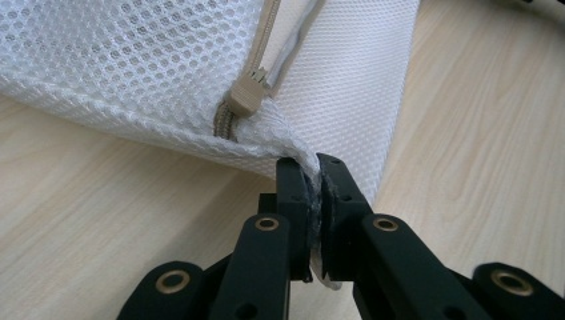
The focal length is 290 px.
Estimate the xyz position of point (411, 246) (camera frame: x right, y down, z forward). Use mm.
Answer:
(28, 18, 62)

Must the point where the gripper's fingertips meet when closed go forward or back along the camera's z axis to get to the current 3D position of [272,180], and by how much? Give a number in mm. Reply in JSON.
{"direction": "forward", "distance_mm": 23}

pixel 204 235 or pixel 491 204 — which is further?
pixel 491 204

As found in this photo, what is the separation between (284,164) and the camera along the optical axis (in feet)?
0.303

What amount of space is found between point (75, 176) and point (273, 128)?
3.73 inches

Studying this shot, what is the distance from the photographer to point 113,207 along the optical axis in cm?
12.4

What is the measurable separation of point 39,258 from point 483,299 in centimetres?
14.4

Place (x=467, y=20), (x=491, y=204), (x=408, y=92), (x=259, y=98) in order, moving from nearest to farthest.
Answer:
1. (x=259, y=98)
2. (x=491, y=204)
3. (x=408, y=92)
4. (x=467, y=20)

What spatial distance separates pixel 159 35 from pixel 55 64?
3.8 centimetres

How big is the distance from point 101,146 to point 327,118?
11.2 cm

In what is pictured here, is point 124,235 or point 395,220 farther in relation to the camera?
point 124,235

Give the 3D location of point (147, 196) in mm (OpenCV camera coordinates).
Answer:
(-61, 16, 129)

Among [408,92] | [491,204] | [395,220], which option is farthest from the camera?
[408,92]

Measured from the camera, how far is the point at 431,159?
170 millimetres

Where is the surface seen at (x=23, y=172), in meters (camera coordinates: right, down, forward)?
(-0.111, 0.005, 0.123)

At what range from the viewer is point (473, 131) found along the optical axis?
18.8cm

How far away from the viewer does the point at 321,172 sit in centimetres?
9.1

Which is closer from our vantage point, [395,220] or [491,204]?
[395,220]

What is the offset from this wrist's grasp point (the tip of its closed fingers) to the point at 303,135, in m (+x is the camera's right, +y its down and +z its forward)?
(0.000, -0.020, 0.029)

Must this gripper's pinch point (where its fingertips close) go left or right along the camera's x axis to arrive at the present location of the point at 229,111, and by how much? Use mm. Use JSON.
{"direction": "left", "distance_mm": 28}

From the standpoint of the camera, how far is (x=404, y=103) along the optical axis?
0.187 metres

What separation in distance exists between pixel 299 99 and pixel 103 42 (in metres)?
0.091

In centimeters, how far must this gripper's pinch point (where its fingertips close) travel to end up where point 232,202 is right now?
4.1

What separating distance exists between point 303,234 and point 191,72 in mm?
71

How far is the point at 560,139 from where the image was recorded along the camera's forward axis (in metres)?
0.201

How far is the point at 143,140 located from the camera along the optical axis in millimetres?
113

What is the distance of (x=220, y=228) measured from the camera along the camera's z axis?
0.129m
